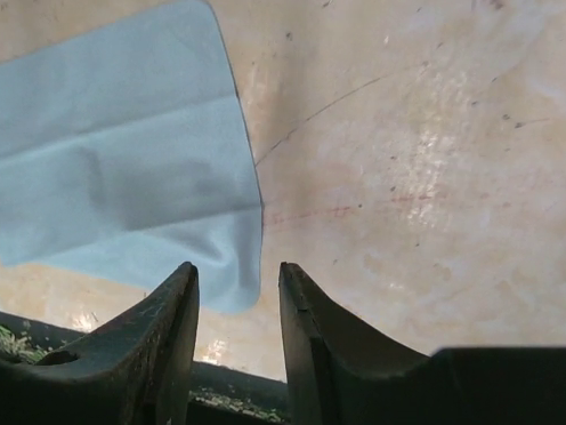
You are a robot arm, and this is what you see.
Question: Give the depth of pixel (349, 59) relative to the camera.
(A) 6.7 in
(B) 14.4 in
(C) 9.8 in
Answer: (A) 6.7 in

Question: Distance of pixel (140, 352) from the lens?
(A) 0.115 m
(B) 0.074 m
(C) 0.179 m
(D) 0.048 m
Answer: (B) 0.074 m

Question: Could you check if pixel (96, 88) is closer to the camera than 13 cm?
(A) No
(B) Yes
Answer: (A) No

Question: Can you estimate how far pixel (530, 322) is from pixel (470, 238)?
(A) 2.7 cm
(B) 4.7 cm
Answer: (B) 4.7 cm

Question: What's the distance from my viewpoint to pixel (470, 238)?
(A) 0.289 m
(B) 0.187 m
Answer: (B) 0.187 m

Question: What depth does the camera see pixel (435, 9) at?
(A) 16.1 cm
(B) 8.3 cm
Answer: (A) 16.1 cm

